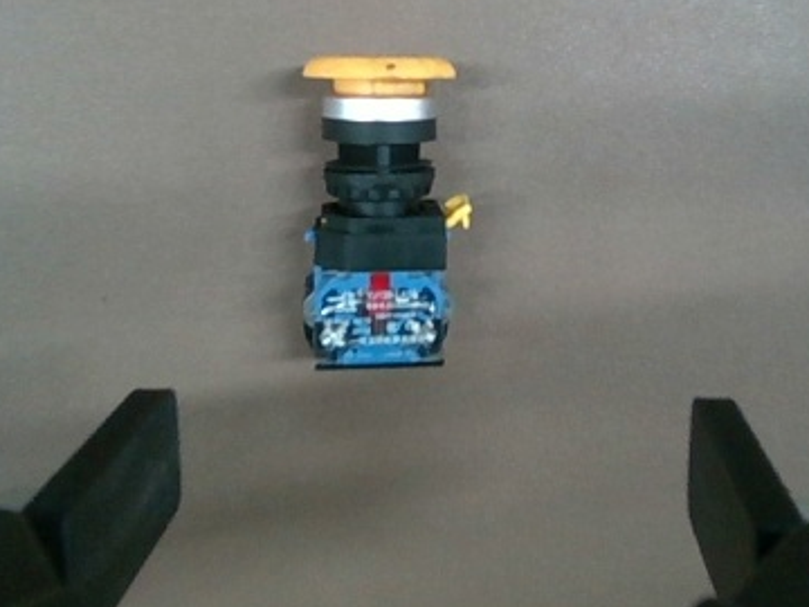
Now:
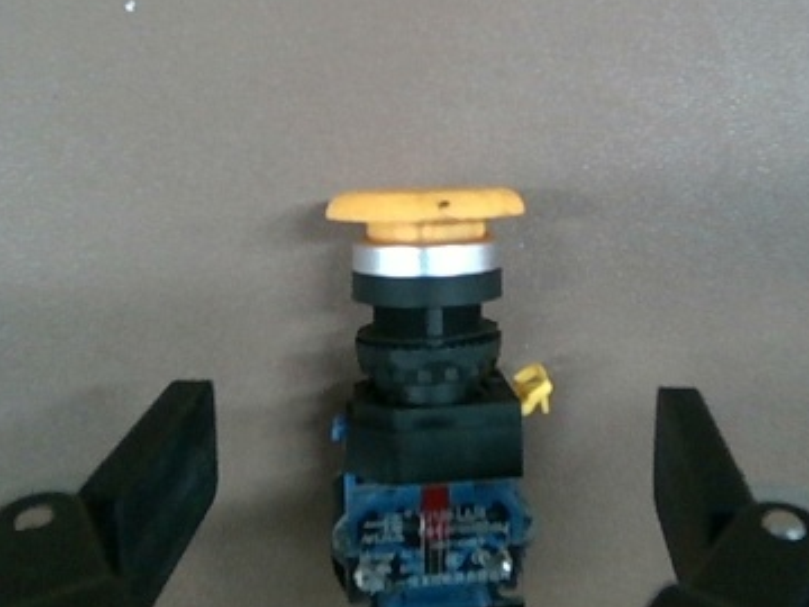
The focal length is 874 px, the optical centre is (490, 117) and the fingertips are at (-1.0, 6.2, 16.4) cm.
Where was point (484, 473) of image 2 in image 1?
[416, 267]
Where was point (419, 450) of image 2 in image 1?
[369, 249]
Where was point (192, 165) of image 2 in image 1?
[197, 34]
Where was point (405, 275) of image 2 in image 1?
[362, 120]
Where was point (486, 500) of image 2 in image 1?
[418, 286]
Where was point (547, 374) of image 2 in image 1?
[469, 201]
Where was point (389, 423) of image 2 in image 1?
[347, 228]
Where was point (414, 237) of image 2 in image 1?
[369, 91]
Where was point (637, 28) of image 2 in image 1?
out of view
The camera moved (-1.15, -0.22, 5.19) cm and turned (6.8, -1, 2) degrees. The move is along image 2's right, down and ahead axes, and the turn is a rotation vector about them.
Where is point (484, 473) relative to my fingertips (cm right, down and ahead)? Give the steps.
Same point in image 1: (416, 267)
Lens distortion: small
With the camera's turn undone = (416, 267) rotated by (-6.8, 1, -2) degrees = (437, 379)
Parallax in y = 379 - 473 = -94 px
Pixels from centre = 379 - 117 = 262 px
Depth = (focal length · move down - pixels from centre · move ahead) / parallax = (874 · (-0.22) - 262 · 5.19) / (-94) = (-192.28 - 1359.78) / (-94) = -1552.06 / (-94) = 16.5 cm
Right of the camera = (x - centre x) · depth / focal length = (484 - 490) · 16.5 / 874 = -0.1 cm
Down from the camera = (y - centre y) · depth / focal length = (473 - 117) · 16.5 / 874 = 6.7 cm
From the fingertips = (right, down, depth) - fingertips = (-0.1, 6.7, 16.5) - (-1.0, 6.2, 16.4) = (0.9, 0.5, 0.1) cm
Between the fingers? yes
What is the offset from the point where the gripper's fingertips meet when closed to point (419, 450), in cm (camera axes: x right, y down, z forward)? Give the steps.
Same point in image 1: (369, 249)
Lens distortion: small
With the camera's turn undone = (369, 249) rotated by (-6.8, 1, -2) degrees = (388, 361)
Parallax in y = 361 - 450 = -89 px
Pixels from centre = 361 - 117 = 244 px
Depth = (focal length · move down - pixels from centre · move ahead) / parallax = (874 · (-0.22) - 244 · 5.19) / (-89) = (-192.28 - 1266.36) / (-89) = -1458.64 / (-89) = 16.4 cm
Right of the camera = (x - centre x) · depth / focal length = (419 - 490) · 16.4 / 874 = -1.3 cm
Down from the camera = (y - centre y) · depth / focal length = (450 - 117) · 16.4 / 874 = 6.2 cm
From the fingertips = (right, down, depth) - fingertips = (-1.3, 6.2, 16.4) - (-1.0, 6.2, 16.4) = (-0.3, 0.0, 0.0) cm
Between the fingers? yes
